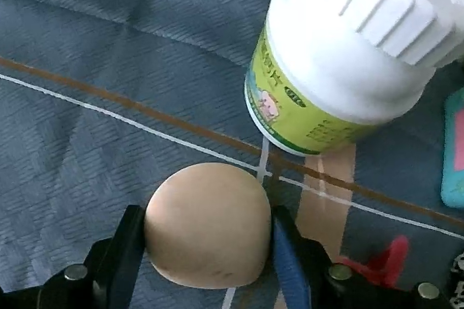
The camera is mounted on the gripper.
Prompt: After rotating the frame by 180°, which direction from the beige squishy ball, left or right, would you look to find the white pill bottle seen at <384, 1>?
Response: left

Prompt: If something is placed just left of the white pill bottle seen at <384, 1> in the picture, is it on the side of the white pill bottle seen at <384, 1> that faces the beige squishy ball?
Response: yes

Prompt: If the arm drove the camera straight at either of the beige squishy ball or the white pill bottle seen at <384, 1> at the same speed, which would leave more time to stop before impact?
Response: the beige squishy ball

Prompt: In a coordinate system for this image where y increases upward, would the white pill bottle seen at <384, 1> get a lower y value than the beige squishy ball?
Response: no

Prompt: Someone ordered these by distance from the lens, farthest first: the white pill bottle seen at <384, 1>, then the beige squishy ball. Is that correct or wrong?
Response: wrong

